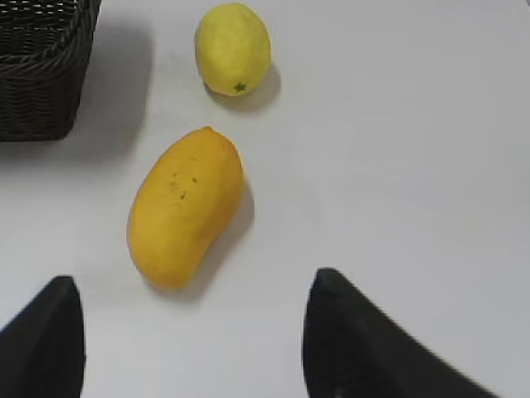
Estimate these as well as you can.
Projected onto the approach axis, the distance from the fingertips to the lemon comes to 353 millimetres.
From the look of it, the mango is 363 millimetres from the camera.
In this image, the lemon sits on the gripper's right.
